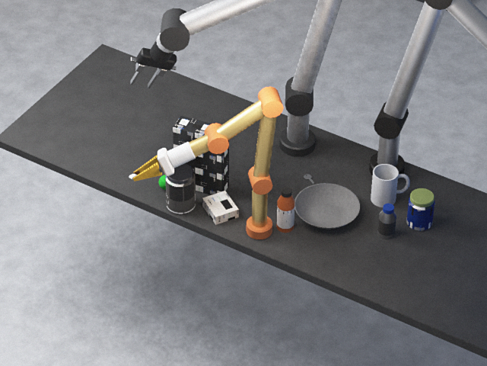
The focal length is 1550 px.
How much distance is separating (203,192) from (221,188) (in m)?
0.063

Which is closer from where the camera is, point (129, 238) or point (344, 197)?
point (344, 197)

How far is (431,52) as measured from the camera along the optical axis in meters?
6.123

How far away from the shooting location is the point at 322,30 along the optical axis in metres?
4.263

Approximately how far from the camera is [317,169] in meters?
4.507

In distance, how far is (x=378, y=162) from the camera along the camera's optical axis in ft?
14.658

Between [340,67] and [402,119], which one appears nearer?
[402,119]

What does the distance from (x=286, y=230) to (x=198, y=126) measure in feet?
1.242

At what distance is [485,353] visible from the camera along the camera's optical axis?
3995 mm

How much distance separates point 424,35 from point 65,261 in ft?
5.563

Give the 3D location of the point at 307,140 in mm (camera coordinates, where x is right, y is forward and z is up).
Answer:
(187, 4549, 124)

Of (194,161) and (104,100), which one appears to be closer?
(194,161)

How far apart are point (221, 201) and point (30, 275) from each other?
3.579ft

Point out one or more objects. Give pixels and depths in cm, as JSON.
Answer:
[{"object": "bowl", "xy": [326, 205], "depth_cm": 438.7}, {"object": "jar", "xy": [421, 209], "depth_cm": 425.8}]

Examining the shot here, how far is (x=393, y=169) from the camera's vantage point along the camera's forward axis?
14.340 feet

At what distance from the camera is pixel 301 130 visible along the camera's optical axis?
177.38 inches

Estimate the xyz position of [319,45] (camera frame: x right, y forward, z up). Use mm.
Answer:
(212, 4298, 381)

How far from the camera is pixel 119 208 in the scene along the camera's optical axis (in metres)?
5.438
